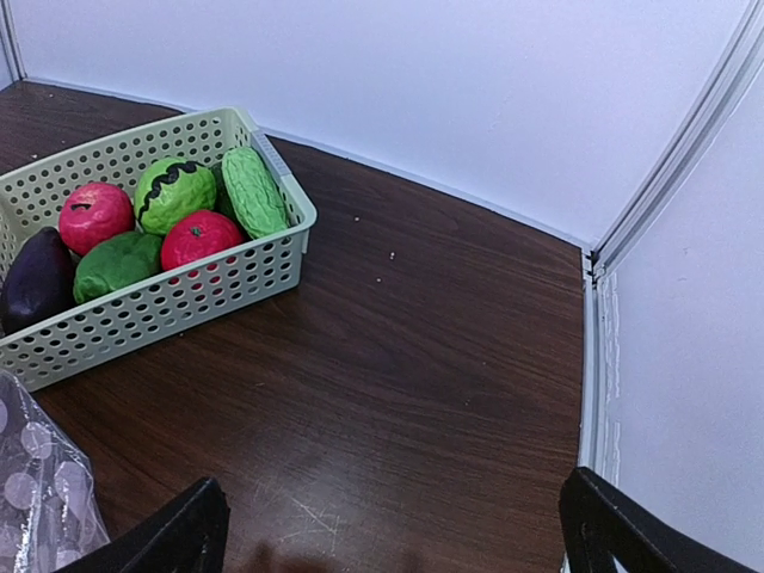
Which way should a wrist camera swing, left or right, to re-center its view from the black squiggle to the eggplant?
Left.
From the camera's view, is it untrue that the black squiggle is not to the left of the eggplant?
No.
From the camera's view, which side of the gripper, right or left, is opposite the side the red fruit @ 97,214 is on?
Right.
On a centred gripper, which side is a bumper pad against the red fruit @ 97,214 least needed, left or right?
Right.
